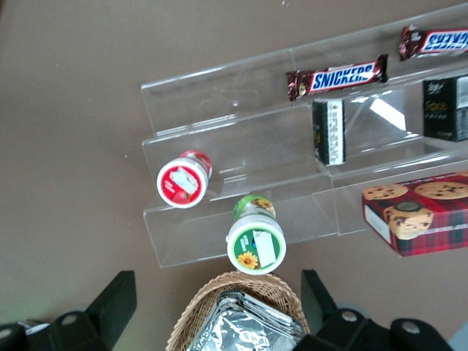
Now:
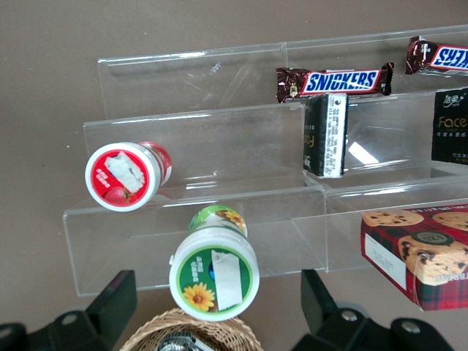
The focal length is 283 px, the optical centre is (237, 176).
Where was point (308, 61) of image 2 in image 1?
[314, 57]
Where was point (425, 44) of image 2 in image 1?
[416, 33]
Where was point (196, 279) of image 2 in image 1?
[244, 249]
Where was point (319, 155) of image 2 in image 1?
[325, 148]
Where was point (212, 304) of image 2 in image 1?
[256, 264]
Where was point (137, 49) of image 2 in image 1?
[169, 70]
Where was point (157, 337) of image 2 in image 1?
[214, 295]
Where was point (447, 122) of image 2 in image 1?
[432, 105]
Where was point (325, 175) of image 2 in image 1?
[330, 163]
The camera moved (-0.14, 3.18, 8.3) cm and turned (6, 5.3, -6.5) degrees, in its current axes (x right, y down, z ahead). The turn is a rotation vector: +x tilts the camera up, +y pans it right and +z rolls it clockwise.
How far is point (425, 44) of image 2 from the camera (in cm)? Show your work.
Match in image 1: (416, 33)
Lens distortion: small
Corrected for the turn = (416, 33) rotated by (-6, -5.3, 6.5) degrees = (387, 92)
Parallax in y = 92 - 44 = 48 px
Pixels from centre = 92 - 176 = -84 px
Depth = (focal length * move down - pixels from centre * move ahead) / parallax = (283 * 3.18 - (-84) * 8.3) / 48 = (899.94 - (-697.2)) / 48 = 1597.14 / 48 = 33.3 cm
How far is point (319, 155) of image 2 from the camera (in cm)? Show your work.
Match in image 1: (325, 148)
Lens distortion: small
Corrected for the turn = (325, 148) rotated by (-6, -5.3, 6.5) degrees = (298, 186)
Parallax in y = 186 - 155 = 31 px
Pixels from centre = 186 - 176 = 10 px
Depth = (focal length * move down - pixels from centre * move ahead) / parallax = (283 * 3.18 - 10 * 8.3) / 31 = (899.94 - 83) / 31 = 816.94 / 31 = 26.4 cm
